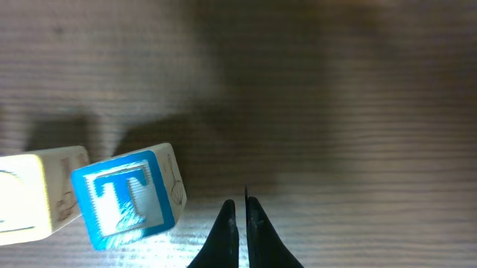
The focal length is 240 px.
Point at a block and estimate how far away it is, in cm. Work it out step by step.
Pixel: (128, 186)
Endpoints: (119, 155), (145, 237)
Size in pixels = sqrt((145 - 119)^2 + (237 - 155)^2) = 86 px
Physical size ≈ 3.0 cm
Distance = focal length * physical size / size in pixels = 240 * 3.0 / 86 = 8.4 cm
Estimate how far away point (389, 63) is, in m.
0.119
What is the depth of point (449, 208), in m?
0.123
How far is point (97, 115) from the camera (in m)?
0.111
